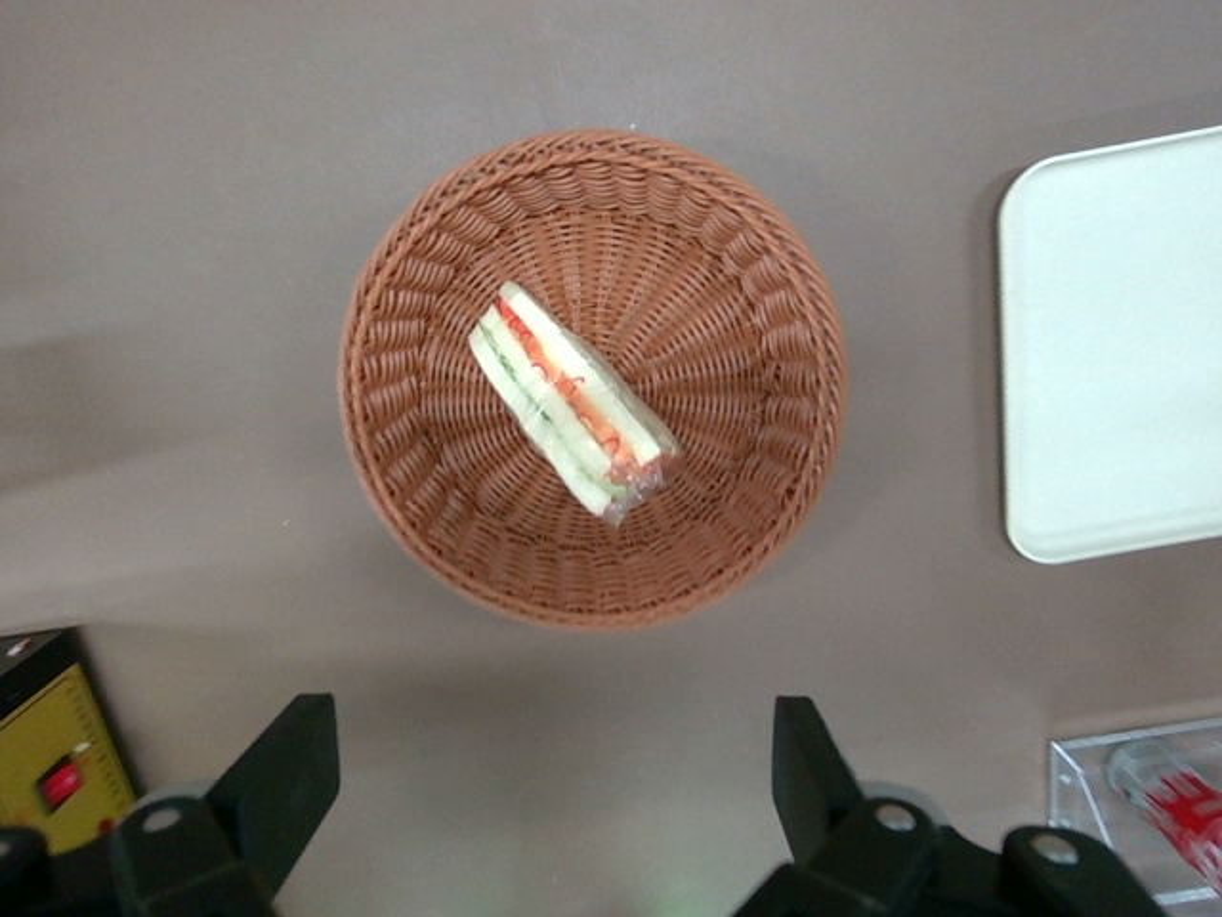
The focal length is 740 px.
(1) To make the sandwich at pixel (571, 398) bump the yellow label at pixel (54, 767) by a sideways shove, should the shove go rightward or leftward, as the camera sees it?
(a) rightward (b) leftward
Solution: b
(2) Suppose a caption reads 'the sandwich at pixel (571, 398) appears on the right side of the yellow label at pixel (54, 767)'. Is the caption in error?
(a) yes (b) no
Solution: b
